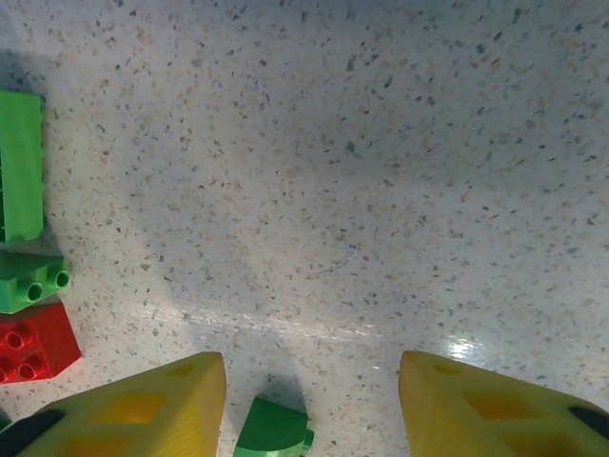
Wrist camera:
**Question:** The green lego at pixel [20, 109]: how do the jaws need to move on all three axes to get there?
**Answer:** 118 mm to the left, 51 mm up and 89 mm forward.

**Question:** How far from the tips of my gripper is the green brick at pixel [30, 278]?
**Answer:** About 141 mm straight-line.

**Question:** Project the fingertip-to-red lego at pixel [39, 347] vector onto the approach axis: how long is it?
**Answer:** 62 mm in the pointing direction.

**Question:** what's the side-to-side gap from the fingers to the red lego at pixel [39, 347]
**Answer:** Probably 127 mm to the left.

